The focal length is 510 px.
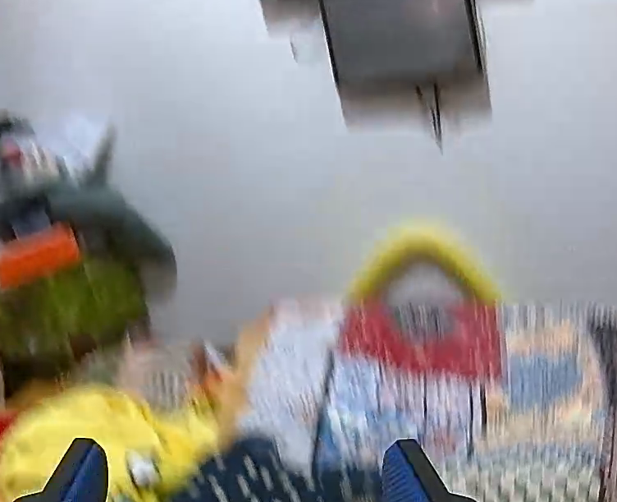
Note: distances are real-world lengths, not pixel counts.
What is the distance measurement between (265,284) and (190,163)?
47.0 centimetres

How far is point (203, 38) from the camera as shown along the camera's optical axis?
4.808ft

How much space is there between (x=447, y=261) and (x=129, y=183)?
1110mm

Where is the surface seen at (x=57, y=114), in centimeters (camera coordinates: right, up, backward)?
(-93.8, 55.6, -173.4)

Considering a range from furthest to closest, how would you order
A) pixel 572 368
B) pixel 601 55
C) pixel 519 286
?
pixel 519 286 → pixel 601 55 → pixel 572 368

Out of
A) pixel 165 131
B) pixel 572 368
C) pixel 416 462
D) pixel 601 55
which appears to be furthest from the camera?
pixel 165 131

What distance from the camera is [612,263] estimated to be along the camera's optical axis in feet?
4.162

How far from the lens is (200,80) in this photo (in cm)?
151.7

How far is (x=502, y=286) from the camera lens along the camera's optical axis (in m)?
1.410

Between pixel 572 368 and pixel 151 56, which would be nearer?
pixel 572 368

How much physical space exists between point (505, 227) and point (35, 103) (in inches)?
68.70

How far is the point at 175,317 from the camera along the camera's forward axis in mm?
1842

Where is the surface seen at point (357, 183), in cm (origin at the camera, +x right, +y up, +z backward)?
(14.3, 19.7, -146.5)

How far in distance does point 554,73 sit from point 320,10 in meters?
0.657

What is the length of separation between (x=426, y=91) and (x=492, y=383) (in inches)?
36.12

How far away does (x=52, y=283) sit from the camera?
1382mm

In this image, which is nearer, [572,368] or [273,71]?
[572,368]

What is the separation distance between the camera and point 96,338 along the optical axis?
1.535 m

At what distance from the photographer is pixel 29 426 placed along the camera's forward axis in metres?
0.550

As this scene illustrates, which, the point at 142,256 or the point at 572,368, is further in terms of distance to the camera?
the point at 142,256

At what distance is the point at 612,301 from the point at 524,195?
0.416m

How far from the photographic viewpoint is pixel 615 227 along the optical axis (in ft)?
4.066

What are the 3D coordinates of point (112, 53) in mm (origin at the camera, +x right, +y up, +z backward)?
(-650, 708, -1579)
